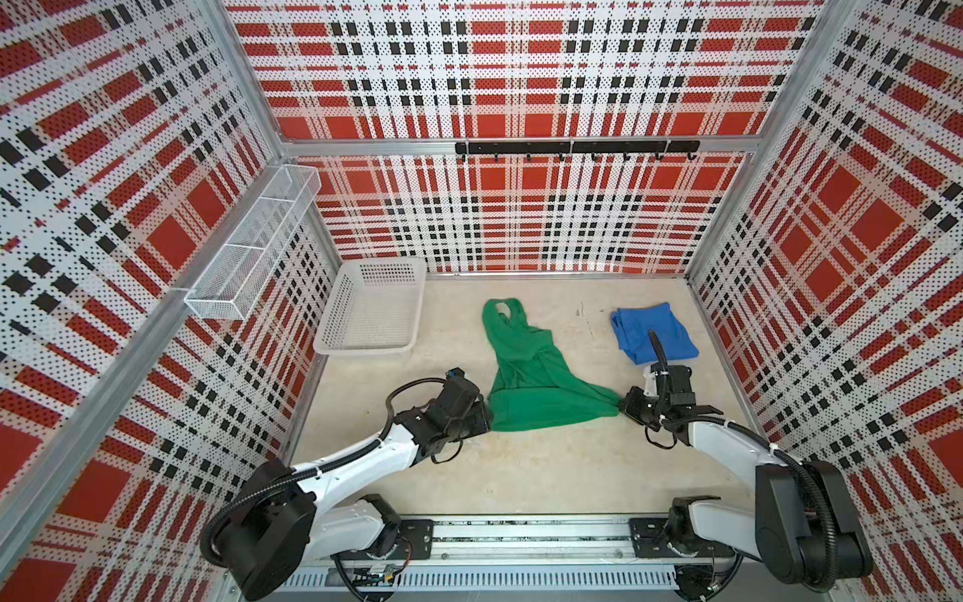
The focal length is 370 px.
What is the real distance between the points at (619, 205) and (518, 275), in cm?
40.1
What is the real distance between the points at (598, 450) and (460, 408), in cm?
39.6
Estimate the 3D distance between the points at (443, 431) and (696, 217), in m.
0.971
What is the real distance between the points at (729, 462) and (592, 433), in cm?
38.6
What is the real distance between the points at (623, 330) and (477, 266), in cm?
53.1
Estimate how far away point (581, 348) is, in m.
1.053
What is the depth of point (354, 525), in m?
0.572
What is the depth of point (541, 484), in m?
0.822
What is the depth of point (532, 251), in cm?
123.7
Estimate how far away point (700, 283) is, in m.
1.240
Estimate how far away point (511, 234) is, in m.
1.173
